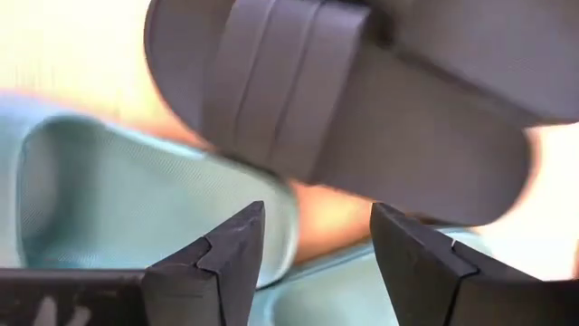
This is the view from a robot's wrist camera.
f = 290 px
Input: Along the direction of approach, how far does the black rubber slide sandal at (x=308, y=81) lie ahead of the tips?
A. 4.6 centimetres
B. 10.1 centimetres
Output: A.
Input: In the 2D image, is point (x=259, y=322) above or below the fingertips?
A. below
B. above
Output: A.
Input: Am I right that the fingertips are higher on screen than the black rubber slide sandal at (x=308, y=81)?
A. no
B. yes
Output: A.
